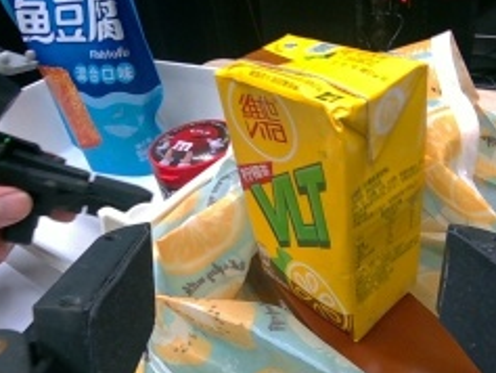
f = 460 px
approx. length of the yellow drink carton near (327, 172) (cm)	10.6
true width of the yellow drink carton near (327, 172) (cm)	7.1
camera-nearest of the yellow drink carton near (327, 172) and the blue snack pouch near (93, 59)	yellow drink carton
